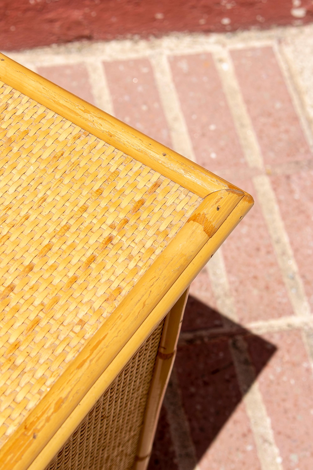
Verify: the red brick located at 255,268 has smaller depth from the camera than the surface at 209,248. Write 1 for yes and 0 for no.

0

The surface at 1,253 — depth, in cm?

70.7 cm

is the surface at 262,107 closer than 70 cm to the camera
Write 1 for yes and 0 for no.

0

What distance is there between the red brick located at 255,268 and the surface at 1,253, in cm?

51.1 cm

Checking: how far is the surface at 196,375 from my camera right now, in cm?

106.5 cm

